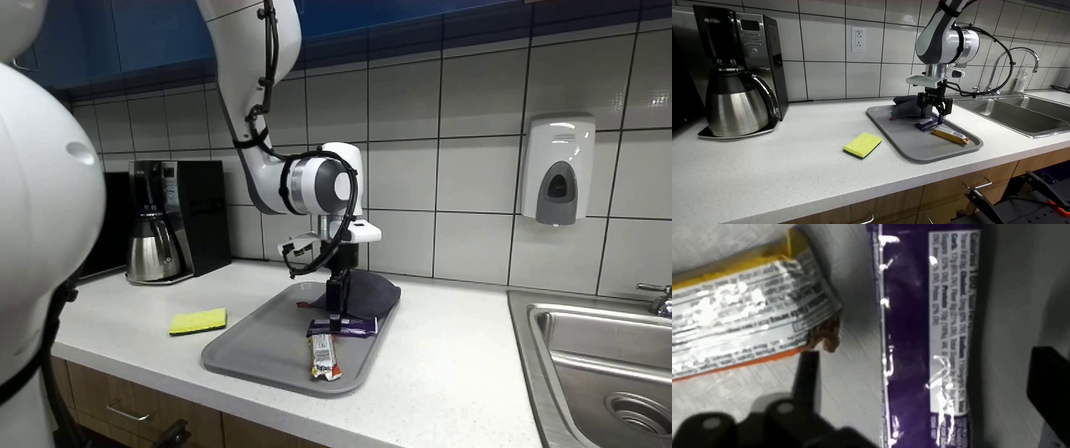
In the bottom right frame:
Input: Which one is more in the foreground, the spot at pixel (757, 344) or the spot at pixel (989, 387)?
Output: the spot at pixel (757, 344)
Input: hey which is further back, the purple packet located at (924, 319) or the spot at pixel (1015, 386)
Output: the spot at pixel (1015, 386)
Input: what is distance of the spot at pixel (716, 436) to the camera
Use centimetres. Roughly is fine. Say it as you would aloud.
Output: ten centimetres
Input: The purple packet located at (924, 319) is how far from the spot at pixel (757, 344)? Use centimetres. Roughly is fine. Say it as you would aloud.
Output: six centimetres
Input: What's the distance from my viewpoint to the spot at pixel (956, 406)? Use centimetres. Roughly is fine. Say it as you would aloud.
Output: seventeen centimetres
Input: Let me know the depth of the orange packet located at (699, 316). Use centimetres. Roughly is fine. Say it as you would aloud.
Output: sixteen centimetres
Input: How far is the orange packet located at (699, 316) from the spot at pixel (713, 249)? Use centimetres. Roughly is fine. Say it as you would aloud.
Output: three centimetres
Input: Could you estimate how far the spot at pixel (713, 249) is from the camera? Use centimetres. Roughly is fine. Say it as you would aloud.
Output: seventeen centimetres
